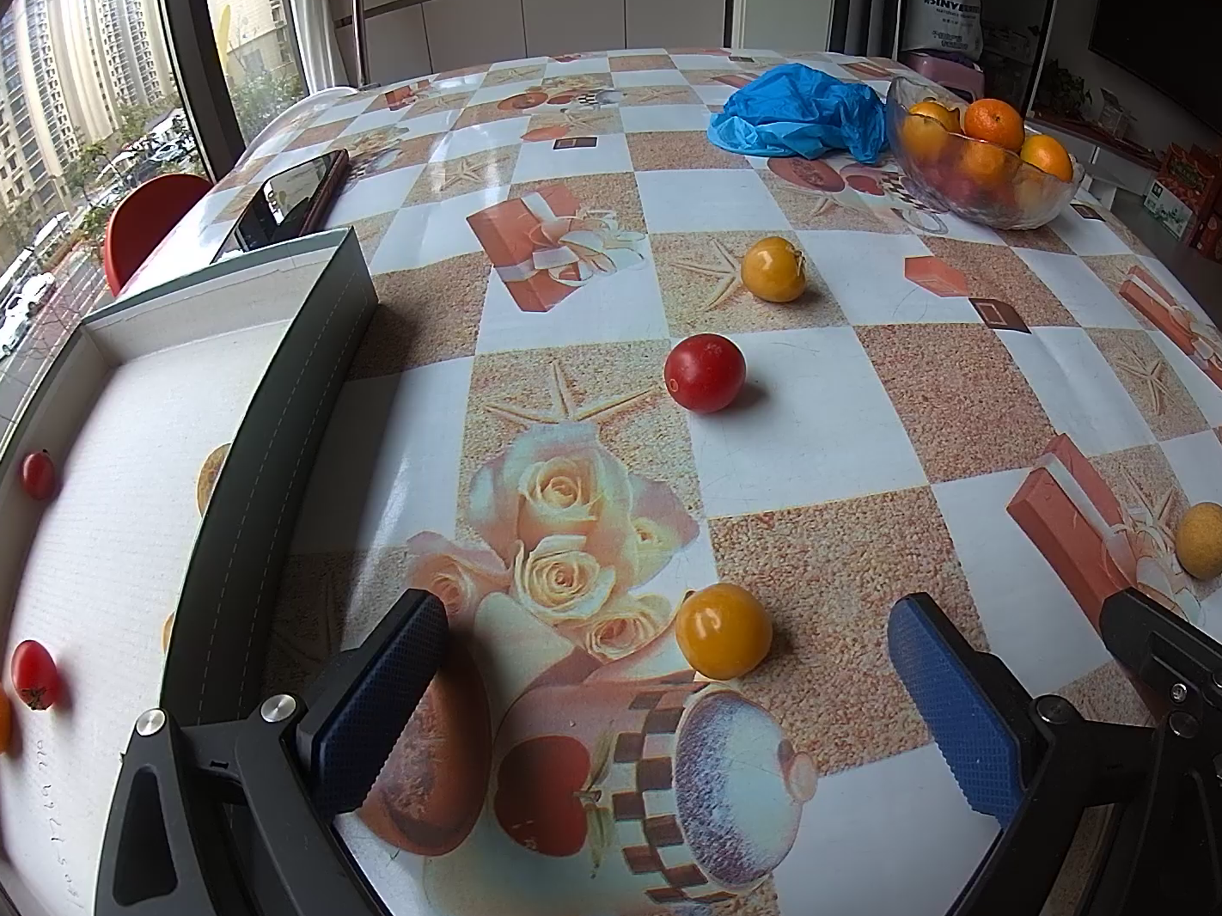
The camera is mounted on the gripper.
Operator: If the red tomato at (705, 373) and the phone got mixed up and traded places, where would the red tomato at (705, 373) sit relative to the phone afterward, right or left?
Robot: left
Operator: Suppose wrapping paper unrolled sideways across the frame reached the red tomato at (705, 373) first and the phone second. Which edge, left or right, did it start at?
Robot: right
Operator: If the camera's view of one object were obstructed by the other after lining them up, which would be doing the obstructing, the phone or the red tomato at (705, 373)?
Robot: the red tomato
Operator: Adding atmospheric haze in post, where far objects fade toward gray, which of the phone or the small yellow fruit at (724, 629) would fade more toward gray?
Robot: the phone
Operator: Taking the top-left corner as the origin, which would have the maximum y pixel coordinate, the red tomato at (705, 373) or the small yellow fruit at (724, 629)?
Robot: the small yellow fruit
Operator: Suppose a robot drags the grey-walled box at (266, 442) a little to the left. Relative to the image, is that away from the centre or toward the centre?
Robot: away from the centre
